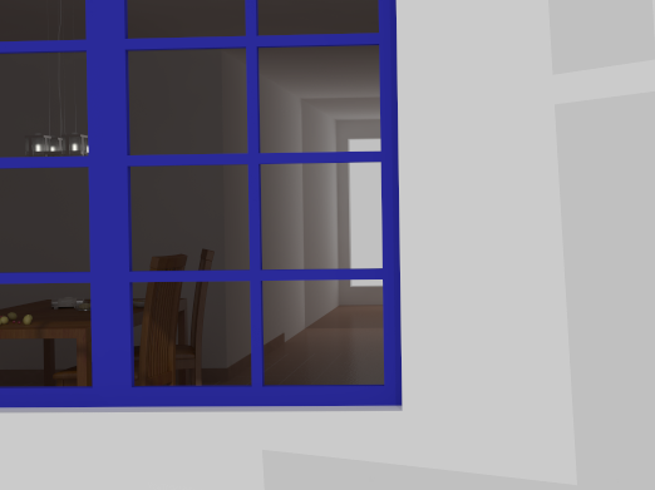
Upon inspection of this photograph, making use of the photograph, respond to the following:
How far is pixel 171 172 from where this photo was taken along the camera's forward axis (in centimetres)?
851

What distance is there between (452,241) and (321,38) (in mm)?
695

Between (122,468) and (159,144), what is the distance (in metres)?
5.53

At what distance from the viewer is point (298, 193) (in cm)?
1184

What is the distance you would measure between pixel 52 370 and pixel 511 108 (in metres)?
4.84

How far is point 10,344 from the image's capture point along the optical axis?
873cm

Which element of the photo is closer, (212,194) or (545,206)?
(545,206)

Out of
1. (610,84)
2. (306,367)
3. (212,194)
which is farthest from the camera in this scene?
(306,367)

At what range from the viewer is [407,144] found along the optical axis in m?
3.08

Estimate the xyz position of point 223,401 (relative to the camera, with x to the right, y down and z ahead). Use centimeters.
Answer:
(-30, 45, 326)

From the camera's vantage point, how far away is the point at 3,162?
332 centimetres

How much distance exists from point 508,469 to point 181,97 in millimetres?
5915

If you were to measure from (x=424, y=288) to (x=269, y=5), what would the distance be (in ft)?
12.9

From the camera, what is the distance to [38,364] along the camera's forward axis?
871 cm

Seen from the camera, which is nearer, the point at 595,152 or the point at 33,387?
the point at 595,152

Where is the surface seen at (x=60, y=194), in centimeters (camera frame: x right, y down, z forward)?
(-201, -38, 864)

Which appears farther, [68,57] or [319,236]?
[319,236]

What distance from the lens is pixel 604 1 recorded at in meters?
2.99

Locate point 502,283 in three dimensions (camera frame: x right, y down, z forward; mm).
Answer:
(485, 108, 3054)

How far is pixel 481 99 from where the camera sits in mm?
3046

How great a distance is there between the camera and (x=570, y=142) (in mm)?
3016

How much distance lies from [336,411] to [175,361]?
2.90 metres

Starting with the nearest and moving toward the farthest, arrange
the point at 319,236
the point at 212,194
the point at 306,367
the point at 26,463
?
the point at 26,463 < the point at 212,194 < the point at 306,367 < the point at 319,236
